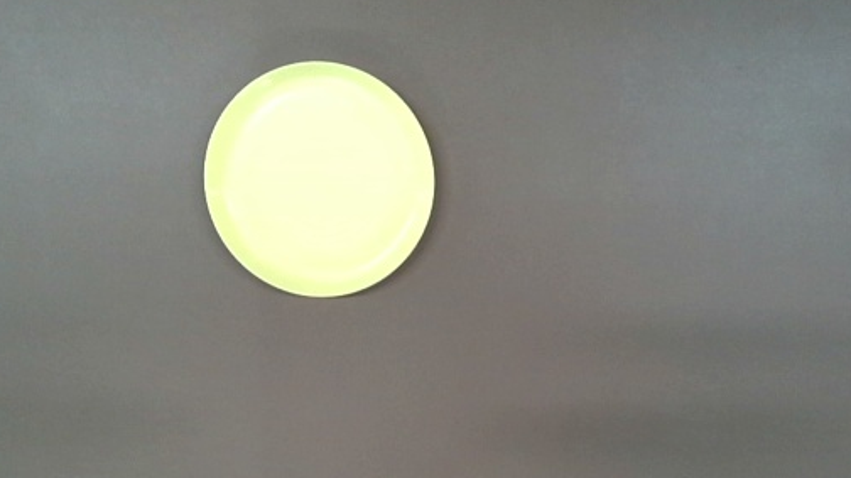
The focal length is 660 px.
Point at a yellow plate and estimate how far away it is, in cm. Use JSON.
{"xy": [319, 169], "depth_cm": 53.7}
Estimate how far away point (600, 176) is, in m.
0.54
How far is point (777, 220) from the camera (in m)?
0.55
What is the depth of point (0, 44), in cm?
52.3
